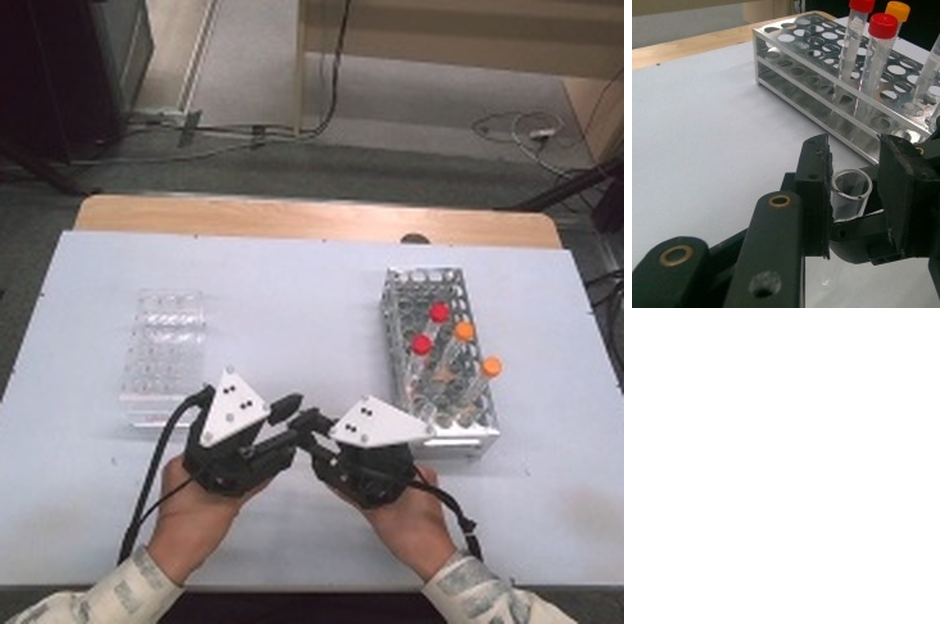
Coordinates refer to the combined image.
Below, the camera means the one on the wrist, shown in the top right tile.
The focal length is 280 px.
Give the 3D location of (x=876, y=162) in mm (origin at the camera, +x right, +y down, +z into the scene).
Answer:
(89, 8, 263)

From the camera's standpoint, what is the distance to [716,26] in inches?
82.88

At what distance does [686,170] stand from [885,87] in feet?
0.645

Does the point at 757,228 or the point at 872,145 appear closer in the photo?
the point at 757,228

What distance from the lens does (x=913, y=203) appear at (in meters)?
0.072

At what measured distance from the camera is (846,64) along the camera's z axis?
27.1cm

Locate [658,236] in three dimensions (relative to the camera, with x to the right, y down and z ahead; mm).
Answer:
(-94, 62, 223)

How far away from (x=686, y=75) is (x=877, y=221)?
348 millimetres

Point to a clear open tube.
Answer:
[852, 193]

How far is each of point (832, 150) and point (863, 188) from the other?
188 millimetres

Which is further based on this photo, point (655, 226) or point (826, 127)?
point (826, 127)

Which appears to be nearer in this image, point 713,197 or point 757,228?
point 757,228

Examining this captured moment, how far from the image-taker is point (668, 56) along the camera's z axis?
1.496 ft

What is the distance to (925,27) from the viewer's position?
99.5 centimetres

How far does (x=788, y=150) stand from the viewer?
288 millimetres

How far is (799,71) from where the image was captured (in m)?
0.313

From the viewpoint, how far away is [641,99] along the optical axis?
343 millimetres

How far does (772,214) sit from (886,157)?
4.7 centimetres
